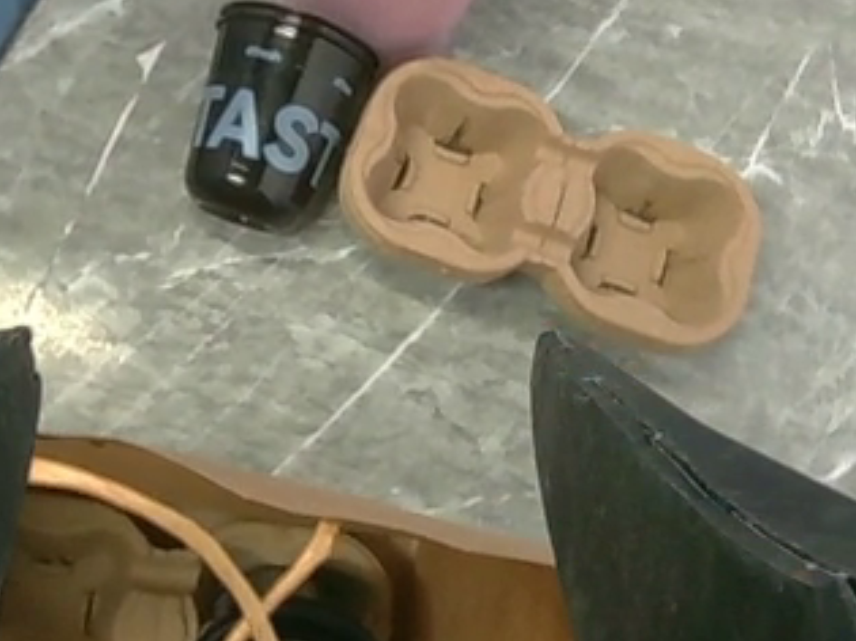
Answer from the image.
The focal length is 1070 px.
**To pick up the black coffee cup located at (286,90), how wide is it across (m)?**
0.076m.

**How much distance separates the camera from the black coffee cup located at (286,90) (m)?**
0.523m.

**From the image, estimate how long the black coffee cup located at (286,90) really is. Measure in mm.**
107mm.

